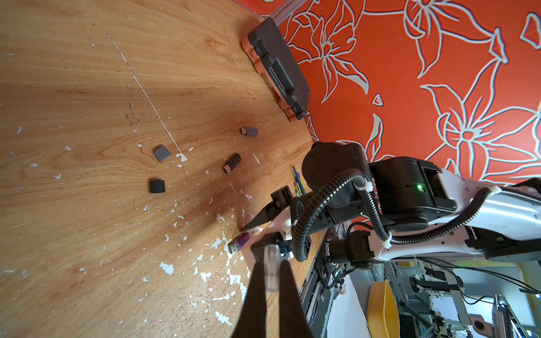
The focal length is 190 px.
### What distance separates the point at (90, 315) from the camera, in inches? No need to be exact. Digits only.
7

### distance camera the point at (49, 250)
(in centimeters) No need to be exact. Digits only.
16

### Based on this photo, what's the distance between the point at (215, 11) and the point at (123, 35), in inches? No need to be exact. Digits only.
11

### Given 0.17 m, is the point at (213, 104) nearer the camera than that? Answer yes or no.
no

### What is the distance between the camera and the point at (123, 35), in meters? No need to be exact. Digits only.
0.27

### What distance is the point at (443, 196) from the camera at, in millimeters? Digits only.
214

